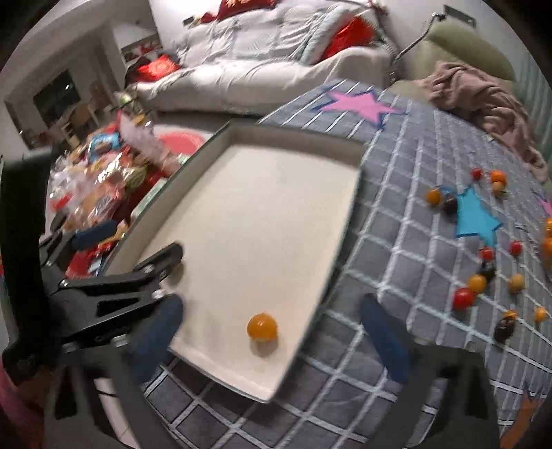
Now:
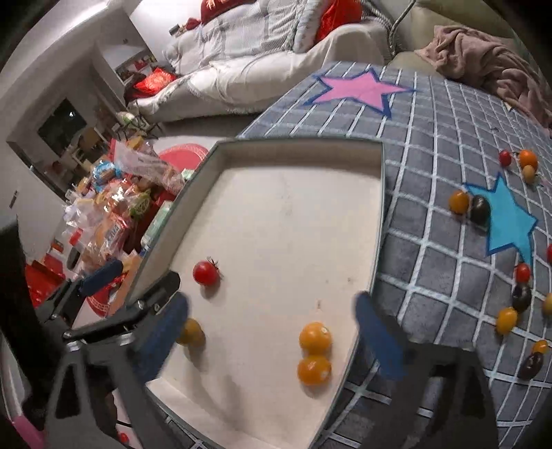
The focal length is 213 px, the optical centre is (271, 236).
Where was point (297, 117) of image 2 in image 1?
[304, 119]
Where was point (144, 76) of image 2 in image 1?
[148, 61]
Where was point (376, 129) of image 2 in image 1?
[371, 138]
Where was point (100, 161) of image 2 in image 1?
[98, 132]
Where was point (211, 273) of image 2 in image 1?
moved
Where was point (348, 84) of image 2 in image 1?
[351, 100]
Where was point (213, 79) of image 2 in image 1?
[217, 76]
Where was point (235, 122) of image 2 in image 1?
[228, 121]
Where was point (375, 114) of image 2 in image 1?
[370, 127]
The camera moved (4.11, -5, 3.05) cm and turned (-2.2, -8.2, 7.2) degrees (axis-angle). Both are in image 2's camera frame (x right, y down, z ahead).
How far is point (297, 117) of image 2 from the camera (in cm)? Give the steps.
Same point in image 1: (304, 119)
Lens distortion: too large to triangulate
Depth by eye: about 29.3 cm
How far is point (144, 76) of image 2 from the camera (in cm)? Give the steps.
Same point in image 1: (148, 61)
Lens distortion: too large to triangulate
Depth by eye: about 159.2 cm
